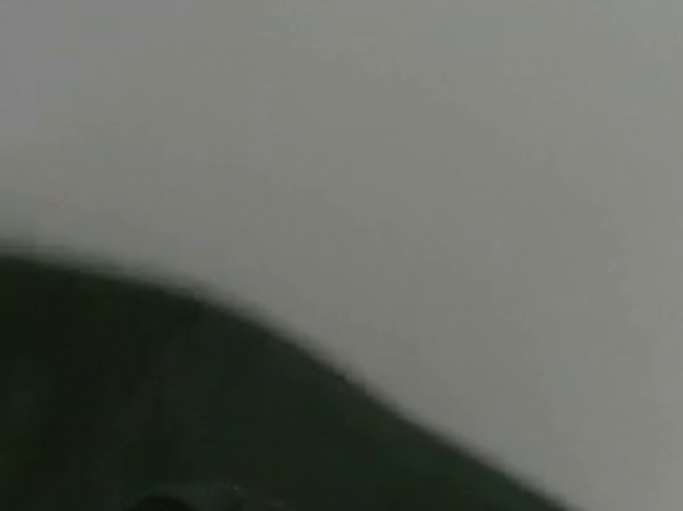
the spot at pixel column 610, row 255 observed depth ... 517 millimetres
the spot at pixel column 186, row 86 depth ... 413 millimetres
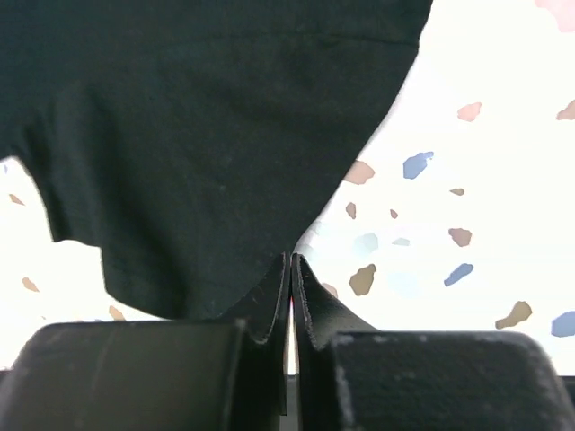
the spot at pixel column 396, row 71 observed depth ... 145 millimetres
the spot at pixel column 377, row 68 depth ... 146 millimetres
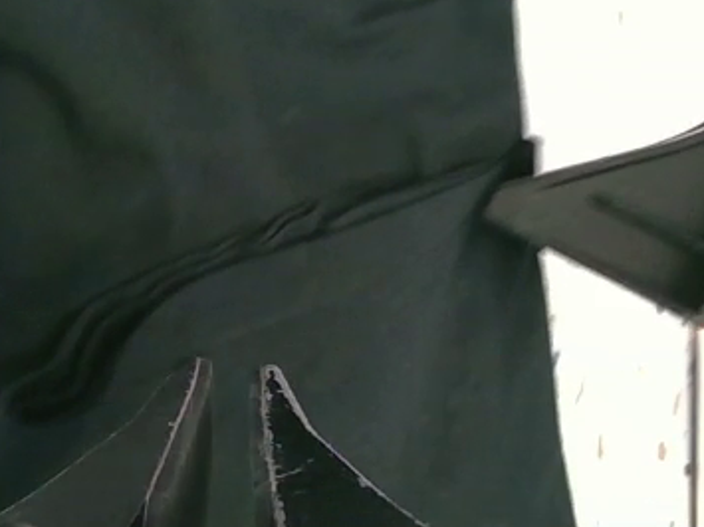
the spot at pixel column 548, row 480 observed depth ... 339 millimetres
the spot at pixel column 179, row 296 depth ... 192 millimetres
